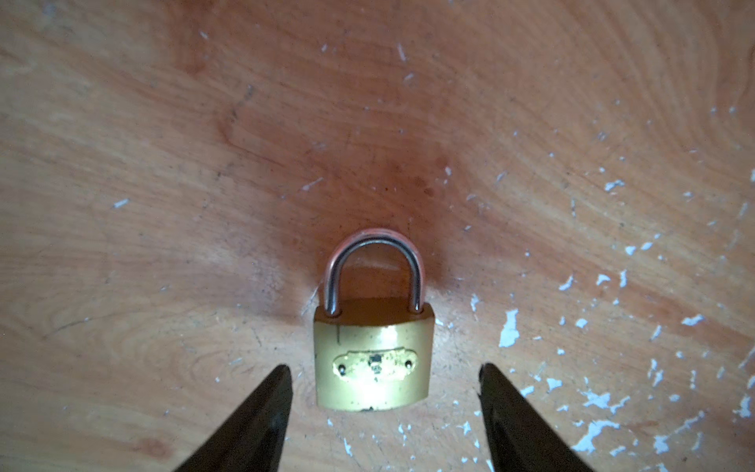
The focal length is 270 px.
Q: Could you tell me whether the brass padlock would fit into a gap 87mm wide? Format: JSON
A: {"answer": true}
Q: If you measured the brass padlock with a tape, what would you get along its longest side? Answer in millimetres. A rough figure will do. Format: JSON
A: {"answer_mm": 70}
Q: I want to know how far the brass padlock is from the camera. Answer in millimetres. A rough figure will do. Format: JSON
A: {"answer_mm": 100}
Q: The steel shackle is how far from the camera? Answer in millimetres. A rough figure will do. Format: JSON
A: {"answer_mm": 100}
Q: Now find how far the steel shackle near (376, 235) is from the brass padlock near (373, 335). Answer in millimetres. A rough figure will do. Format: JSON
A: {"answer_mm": 35}
